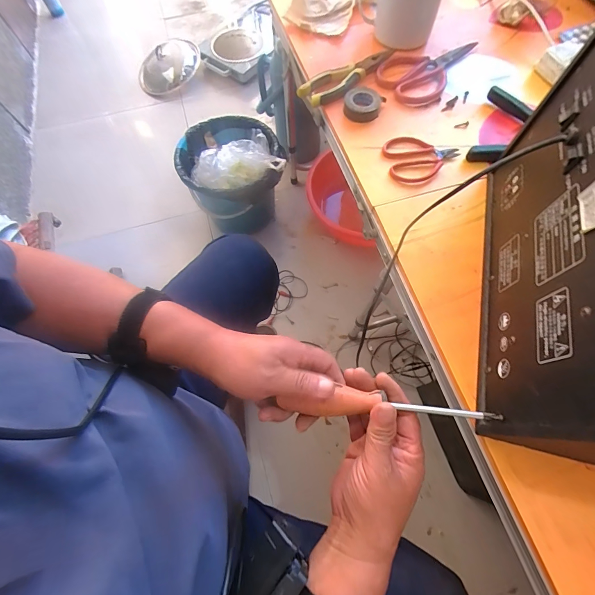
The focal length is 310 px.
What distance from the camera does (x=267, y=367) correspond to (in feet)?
0.919

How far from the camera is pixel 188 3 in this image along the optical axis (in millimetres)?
1573

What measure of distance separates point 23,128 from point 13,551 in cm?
158.9

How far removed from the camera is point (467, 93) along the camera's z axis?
48.0 cm

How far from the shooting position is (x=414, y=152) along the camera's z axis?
44.5 centimetres

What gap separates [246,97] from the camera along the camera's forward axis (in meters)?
1.320

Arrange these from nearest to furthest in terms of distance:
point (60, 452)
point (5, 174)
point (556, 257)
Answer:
point (60, 452) → point (556, 257) → point (5, 174)

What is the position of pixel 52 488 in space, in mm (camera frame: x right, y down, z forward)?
(-137, 107, 176)

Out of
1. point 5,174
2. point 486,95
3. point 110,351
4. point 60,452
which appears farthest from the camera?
point 5,174

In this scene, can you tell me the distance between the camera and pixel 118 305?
0.977ft

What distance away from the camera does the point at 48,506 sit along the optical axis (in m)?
0.171

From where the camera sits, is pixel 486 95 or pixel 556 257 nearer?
pixel 556 257

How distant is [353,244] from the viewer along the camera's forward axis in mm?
1001

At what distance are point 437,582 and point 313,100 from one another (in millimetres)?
645

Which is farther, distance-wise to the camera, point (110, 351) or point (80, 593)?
point (110, 351)

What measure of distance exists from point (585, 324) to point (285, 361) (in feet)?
0.743

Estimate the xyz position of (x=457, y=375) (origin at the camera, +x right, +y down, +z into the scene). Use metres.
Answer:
(0.175, 0.086, 0.344)

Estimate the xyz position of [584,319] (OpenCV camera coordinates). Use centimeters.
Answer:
(20.0, 1.5, 21.9)

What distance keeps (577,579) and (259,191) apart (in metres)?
0.850

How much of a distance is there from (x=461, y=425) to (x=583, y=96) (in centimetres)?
32.4

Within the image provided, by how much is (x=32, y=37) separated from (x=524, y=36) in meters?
2.006

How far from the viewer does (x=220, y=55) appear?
1.363 m

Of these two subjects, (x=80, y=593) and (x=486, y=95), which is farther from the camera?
(x=486, y=95)
